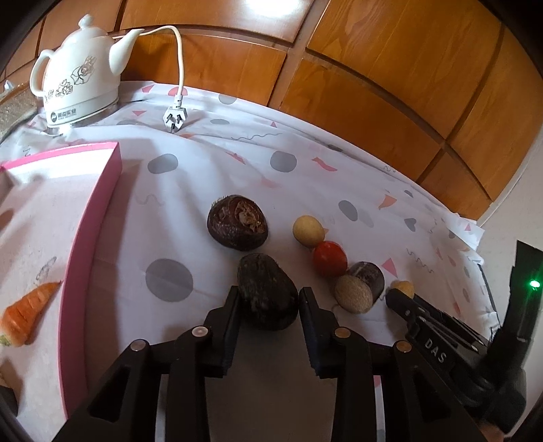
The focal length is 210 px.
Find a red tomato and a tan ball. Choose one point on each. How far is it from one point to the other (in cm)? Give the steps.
Red tomato: pixel (329, 255), depth ≈ 15.5 cm
Tan ball: pixel (308, 231), depth ≈ 16.9 cm
Difference across the image ≈ 2.4 cm
Depth difference = 16.9 − 15.5 = 1.4 cm
Straight-line distance = √(difference across the image² + depth difference²) = √(2.4² + 1.4²) = 2.8 cm
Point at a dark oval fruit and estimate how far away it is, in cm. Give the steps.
Pixel: (236, 223)
Edge pixels: (210, 211), (267, 235)
Size in the image = √((267 − 210)² + (235 − 211)²) = 62 px
Actual size ≈ 4.4 cm
Distance = focal length × actual size / size in the image = 210 × 4.4 / 62 = 14.9 cm
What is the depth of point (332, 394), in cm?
10.1
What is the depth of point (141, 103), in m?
0.261
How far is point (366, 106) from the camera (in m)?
0.308
